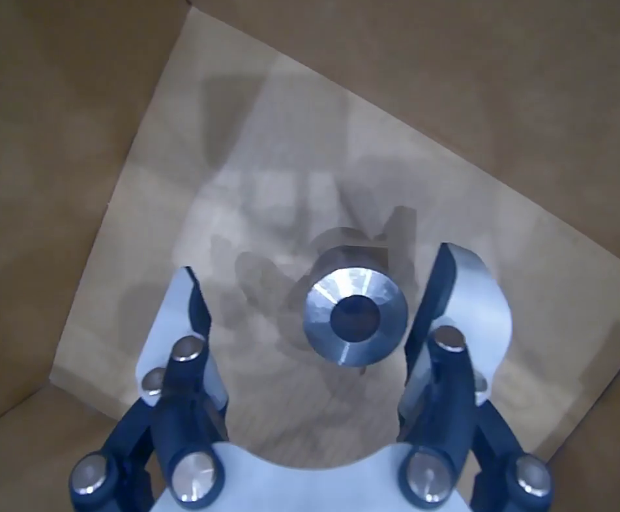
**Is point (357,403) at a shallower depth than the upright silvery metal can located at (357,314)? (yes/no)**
no

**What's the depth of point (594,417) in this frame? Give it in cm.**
16.6 centimeters

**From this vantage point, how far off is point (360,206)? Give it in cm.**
15.5 centimeters

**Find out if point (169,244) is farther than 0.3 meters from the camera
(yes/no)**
no

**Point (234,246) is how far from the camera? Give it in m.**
0.163 meters

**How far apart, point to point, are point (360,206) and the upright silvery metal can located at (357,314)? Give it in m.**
0.062 meters

